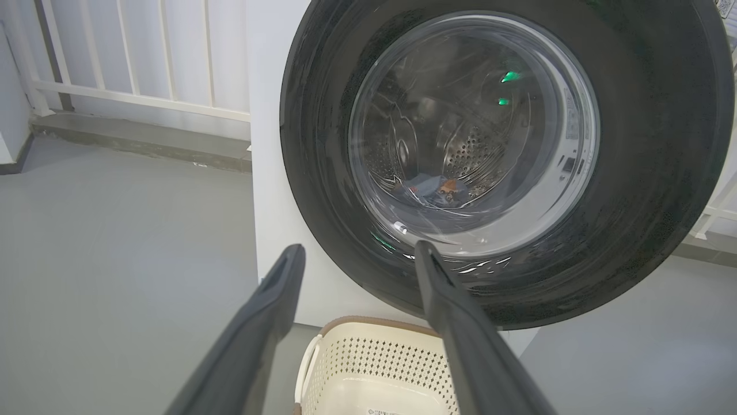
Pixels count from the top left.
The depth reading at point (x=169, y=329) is 56.4 centimetres.
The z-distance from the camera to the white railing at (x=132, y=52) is 100.1 centimetres.
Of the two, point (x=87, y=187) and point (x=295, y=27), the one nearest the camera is point (x=295, y=27).
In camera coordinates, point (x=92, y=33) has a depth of 97.4 centimetres.
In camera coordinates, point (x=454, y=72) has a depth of 37.9 centimetres.
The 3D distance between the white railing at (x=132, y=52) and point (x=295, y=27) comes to 108.3 centimetres.
